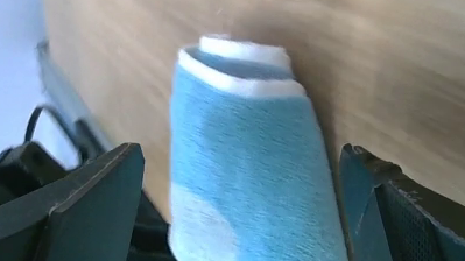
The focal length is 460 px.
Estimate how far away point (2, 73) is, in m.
0.671
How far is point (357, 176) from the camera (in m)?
0.134
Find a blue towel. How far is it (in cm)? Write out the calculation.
Location: (254, 213)
Edge pixels: (171, 210), (337, 210)
Span in the image = 337 - 171 = 166 px
Physical span: about 6.8 cm
Depth = focal length * physical span / span in the image = 460 * 6.8 / 166 = 18.8 cm
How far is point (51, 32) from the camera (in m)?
0.580
